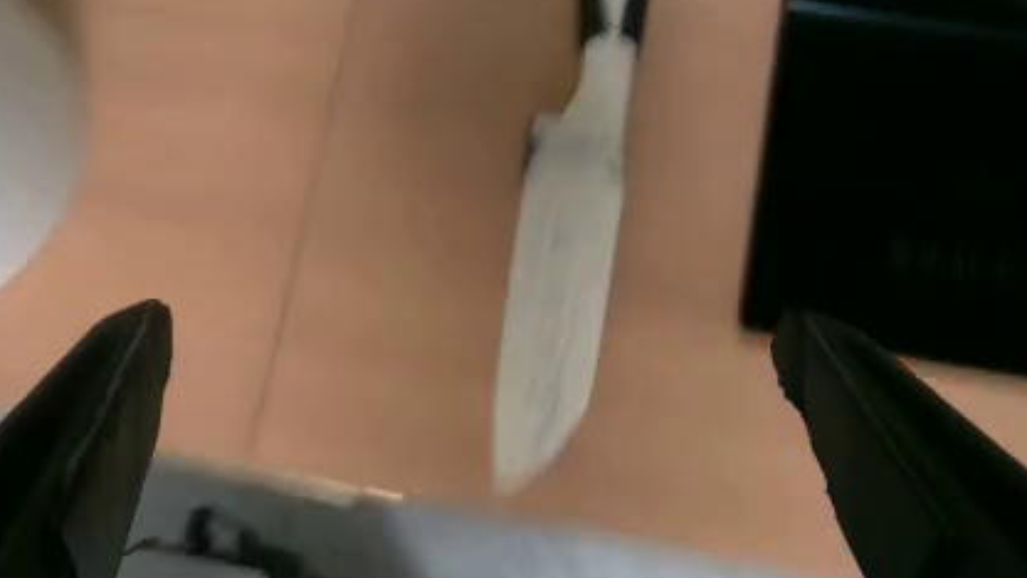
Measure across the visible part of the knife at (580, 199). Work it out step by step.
Physical size ≈ 4.4 cm
Opposite edges: (524, 191), (622, 206)
Size in the image = √((622 - 524)² + (206 - 191)²) = 99 px
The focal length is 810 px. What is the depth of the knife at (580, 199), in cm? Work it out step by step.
Depth = focal length × physical size / size in the image = 810 × 4.4 / 99 = 36.0 cm
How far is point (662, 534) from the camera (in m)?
0.34
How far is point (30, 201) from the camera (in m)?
0.37
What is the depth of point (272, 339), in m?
0.37
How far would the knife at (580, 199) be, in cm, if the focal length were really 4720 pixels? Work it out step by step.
Depth = focal length × physical size / size in the image = 4720 × 4.4 / 99 = 209.8 cm
